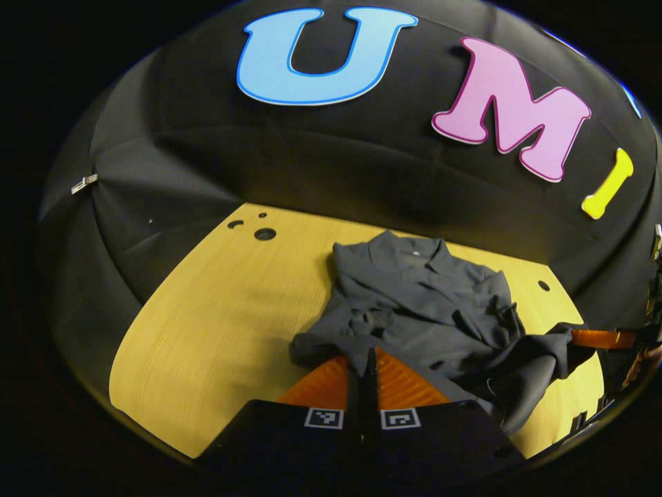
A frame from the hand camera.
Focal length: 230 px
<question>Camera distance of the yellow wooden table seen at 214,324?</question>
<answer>0.304 m</answer>
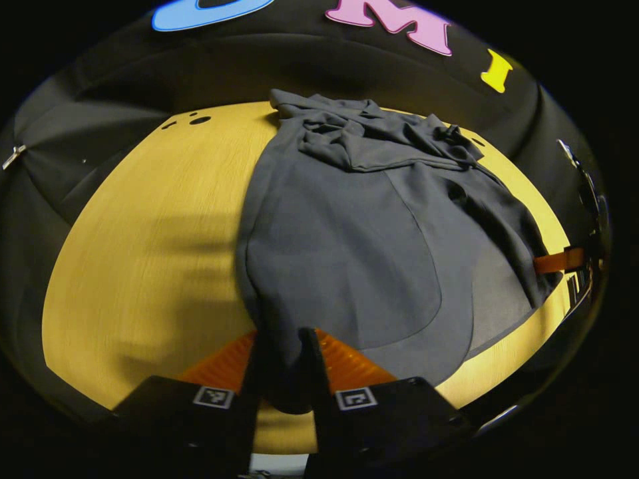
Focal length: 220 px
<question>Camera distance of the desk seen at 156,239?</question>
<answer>0.170 m</answer>
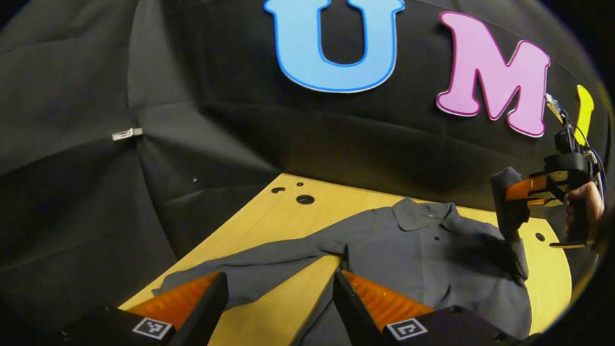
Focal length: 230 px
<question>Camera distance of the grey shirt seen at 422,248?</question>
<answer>0.417 m</answer>
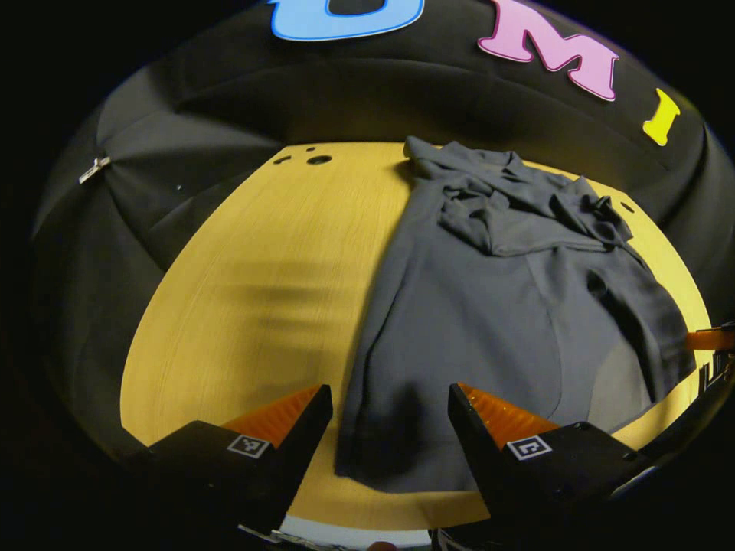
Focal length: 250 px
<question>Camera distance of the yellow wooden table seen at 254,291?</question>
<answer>0.239 m</answer>
